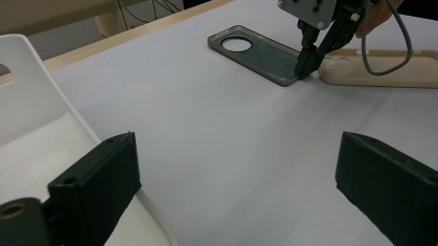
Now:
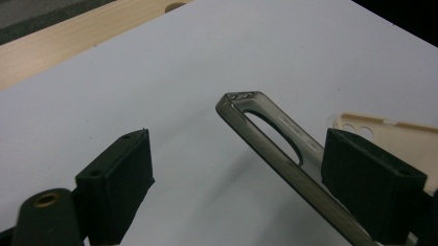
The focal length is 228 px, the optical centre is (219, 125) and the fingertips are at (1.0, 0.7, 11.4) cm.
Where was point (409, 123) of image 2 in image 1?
[378, 49]
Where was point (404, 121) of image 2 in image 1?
[374, 49]
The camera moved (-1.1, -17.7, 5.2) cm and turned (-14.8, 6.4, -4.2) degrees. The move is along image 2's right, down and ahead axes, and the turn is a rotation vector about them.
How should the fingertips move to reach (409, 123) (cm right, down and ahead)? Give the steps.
Same point in image 1: (378, 49)
Lens distortion: small
Corrected for the turn = (378, 49) rotated by (14.8, -6.4, 4.2) degrees = (366, -3)
Shift in y = -3 - 123 = -126 px
Pixels from centre = -3 - 125 = -128 px
Depth = (focal length · move down - pixels from centre · move ahead) / shift = (228 · (-17.7) - (-128) · 5.2) / (-126) = (-4035.6 - (-665.6)) / (-126) = -3370 / (-126) = 26.7 cm
Right of the camera ≈ 22.5 cm
Down from the camera ≈ -0.3 cm
Offset = (right, down, depth) - fingertips = (22.5, -0.3, 26.7) - (1.0, 0.7, 11.4) = (21.5, -1.0, 15.3) cm
Between the fingers? no
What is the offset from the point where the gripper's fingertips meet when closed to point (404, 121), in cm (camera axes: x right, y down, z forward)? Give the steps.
Same point in image 1: (374, 49)
Lens distortion: small
Corrected for the turn = (374, 49) rotated by (14.8, -6.4, 4.2) degrees = (362, -4)
Shift in y = -4 - 121 = -125 px
Pixels from centre = -4 - 125 = -129 px
Depth = (focal length · move down - pixels from centre · move ahead) / shift = (228 · (-17.7) - (-129) · 5.2) / (-125) = (-4035.6 - (-670.8)) / (-125) = -3364.8 / (-125) = 26.9 cm
Right of the camera ≈ 22.1 cm
Down from the camera ≈ -0.5 cm
Offset = (right, down, depth) - fingertips = (22.1, -0.5, 26.9) - (1.0, 0.7, 11.4) = (21.1, -1.2, 15.5) cm
Between the fingers? no
